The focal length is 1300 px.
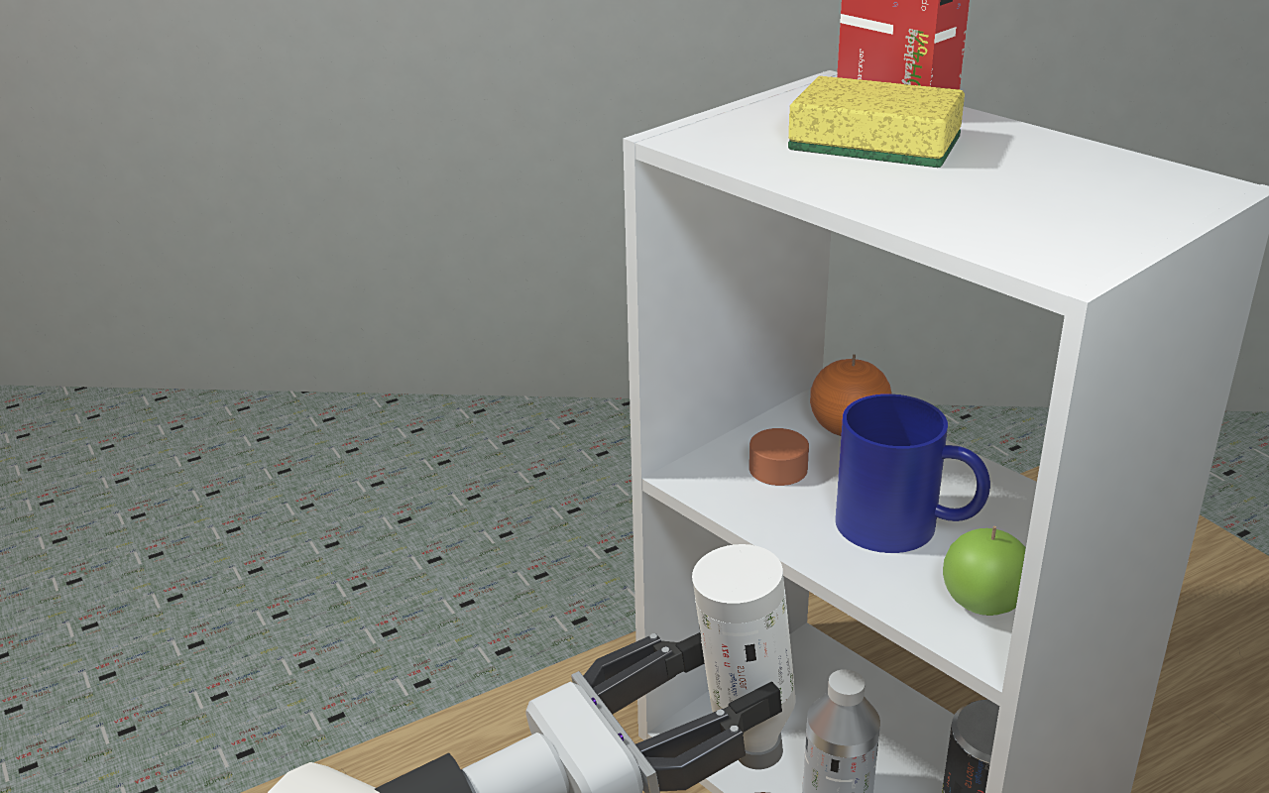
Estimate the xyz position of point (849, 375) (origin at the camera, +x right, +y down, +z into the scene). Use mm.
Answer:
(180, -18, 1094)

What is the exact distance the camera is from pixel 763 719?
2.487ft

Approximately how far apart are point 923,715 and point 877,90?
2.033 ft

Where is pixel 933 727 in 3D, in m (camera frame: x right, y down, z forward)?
(0.281, 0.311, 1.225)

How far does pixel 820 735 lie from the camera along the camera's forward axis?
1.087 meters

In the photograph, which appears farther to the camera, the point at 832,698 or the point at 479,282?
the point at 479,282

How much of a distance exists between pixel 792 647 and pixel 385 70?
2.115m

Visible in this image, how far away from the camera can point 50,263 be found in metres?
3.355

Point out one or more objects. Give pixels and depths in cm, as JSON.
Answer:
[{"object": "sponge", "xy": [876, 121], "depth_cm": 87.6}, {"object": "bottle", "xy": [746, 638], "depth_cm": 74.1}]

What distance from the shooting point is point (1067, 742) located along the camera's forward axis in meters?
0.946

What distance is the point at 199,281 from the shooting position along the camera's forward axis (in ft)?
10.986

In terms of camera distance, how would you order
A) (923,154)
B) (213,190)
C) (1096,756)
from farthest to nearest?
(213,190) > (1096,756) > (923,154)

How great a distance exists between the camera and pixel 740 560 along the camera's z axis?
75.8 cm

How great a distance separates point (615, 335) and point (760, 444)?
89.81 inches

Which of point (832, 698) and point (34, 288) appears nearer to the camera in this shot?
point (832, 698)

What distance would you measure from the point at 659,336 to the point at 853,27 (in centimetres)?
27.4

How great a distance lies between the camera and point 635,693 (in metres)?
0.787

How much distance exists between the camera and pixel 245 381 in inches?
137.58
